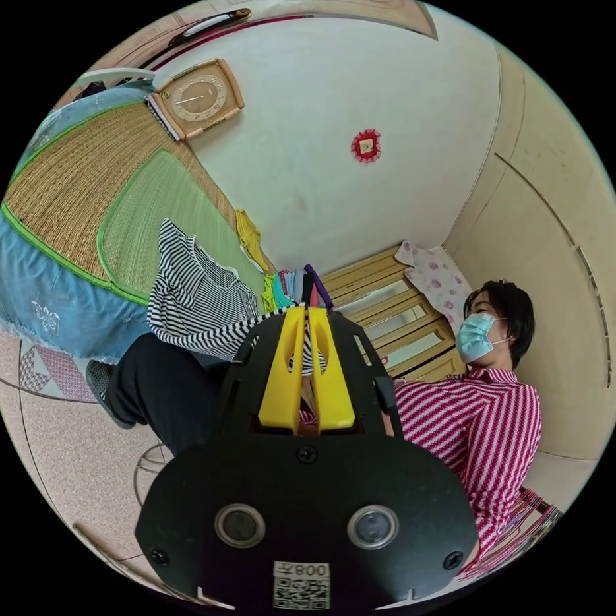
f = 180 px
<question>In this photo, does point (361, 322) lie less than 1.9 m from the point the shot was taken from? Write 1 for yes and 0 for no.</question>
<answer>0</answer>
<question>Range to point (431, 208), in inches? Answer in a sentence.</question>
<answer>In this image, the depth of point (431, 208) is roughly 90.7 in.</answer>
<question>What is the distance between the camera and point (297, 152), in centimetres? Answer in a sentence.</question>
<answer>Point (297, 152) sits 125.3 cm from the camera.</answer>
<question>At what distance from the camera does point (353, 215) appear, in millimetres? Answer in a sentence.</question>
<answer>The distance between the lens and point (353, 215) is 2122 mm.</answer>
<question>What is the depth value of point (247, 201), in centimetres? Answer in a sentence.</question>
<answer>Seen from the camera, point (247, 201) lies at a depth of 153.5 cm.</answer>
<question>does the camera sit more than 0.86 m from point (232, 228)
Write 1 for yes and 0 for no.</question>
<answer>1</answer>
